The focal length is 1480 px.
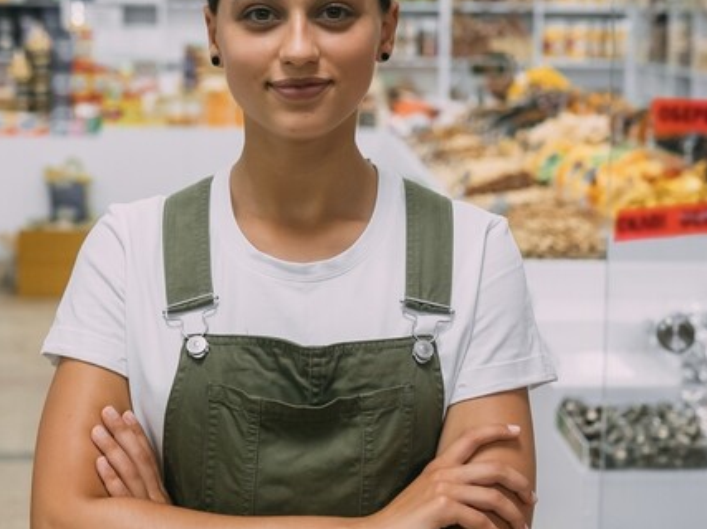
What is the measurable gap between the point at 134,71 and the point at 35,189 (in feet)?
4.49

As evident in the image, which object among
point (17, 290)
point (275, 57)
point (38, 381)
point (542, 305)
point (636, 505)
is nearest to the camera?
point (275, 57)

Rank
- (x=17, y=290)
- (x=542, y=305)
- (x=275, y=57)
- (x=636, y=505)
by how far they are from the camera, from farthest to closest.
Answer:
(x=17, y=290)
(x=542, y=305)
(x=636, y=505)
(x=275, y=57)

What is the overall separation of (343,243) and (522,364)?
0.20 m

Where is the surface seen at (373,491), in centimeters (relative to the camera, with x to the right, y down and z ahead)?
(2, 20, 134)

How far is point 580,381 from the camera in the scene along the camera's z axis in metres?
3.12

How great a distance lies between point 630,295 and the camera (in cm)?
262

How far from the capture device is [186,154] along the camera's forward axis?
8.03 meters

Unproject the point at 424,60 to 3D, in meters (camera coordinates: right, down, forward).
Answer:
(0.45, -1.29, 9.30)

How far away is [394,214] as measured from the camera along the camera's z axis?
1.39 m

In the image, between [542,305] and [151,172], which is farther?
[151,172]

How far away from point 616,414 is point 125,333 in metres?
1.60

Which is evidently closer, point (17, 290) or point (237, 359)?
point (237, 359)

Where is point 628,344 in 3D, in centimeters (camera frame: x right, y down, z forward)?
(52, 15, 280)

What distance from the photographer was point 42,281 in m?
7.96

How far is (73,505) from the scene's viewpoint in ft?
4.29

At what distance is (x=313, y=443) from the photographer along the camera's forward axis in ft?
4.41

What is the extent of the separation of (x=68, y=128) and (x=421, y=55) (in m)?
2.32

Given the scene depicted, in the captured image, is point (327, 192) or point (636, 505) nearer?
point (327, 192)

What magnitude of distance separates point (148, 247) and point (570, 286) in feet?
7.09

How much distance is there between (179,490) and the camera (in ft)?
4.50

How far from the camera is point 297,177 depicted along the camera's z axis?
1360 millimetres

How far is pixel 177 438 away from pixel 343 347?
172 millimetres
